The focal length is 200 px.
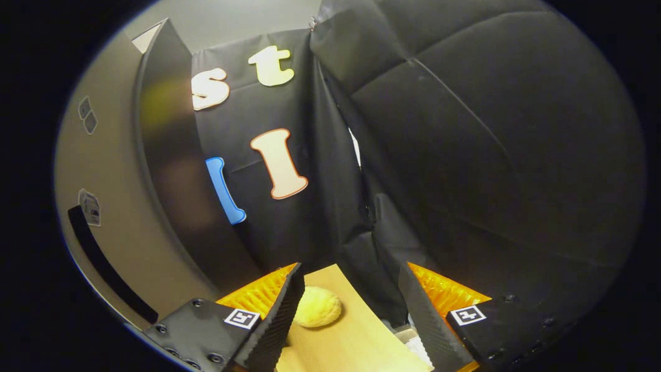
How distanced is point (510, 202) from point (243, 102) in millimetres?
955

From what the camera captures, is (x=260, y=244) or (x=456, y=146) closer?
(x=456, y=146)

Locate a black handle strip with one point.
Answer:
[107, 265]

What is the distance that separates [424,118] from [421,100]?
39mm

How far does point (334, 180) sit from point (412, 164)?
46.3 centimetres

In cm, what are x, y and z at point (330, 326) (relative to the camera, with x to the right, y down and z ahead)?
(-1.4, 50.7, 49.0)

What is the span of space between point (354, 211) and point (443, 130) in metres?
0.64

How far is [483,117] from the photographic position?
19.2 cm

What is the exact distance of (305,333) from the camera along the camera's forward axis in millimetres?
482

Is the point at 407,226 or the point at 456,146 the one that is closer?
the point at 456,146

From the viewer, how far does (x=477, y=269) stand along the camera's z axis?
0.35m

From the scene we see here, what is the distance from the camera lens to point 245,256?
0.59 metres

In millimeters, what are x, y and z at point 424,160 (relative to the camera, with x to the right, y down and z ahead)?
(197, -60, 385)

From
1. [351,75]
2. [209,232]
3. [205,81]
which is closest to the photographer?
[209,232]

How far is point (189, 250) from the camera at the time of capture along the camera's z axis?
27.8 cm

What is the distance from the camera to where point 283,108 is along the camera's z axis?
81.4 cm

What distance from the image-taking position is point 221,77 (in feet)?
2.26

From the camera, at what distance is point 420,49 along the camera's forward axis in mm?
231
